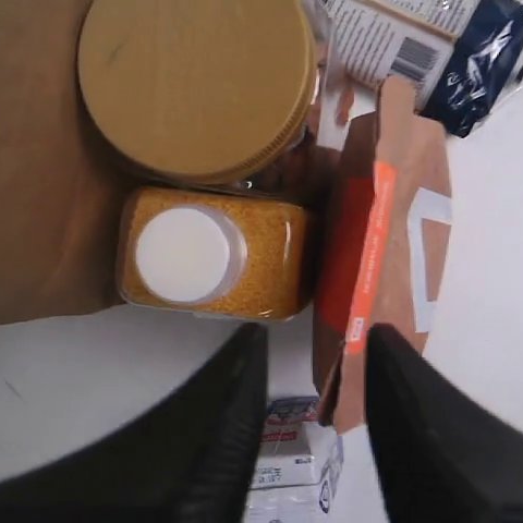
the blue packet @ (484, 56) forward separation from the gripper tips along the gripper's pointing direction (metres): 0.23
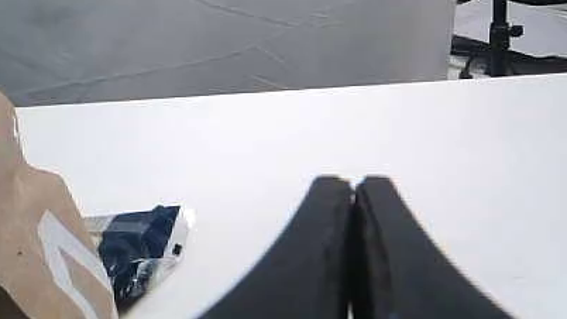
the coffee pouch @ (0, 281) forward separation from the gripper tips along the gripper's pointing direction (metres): 0.11
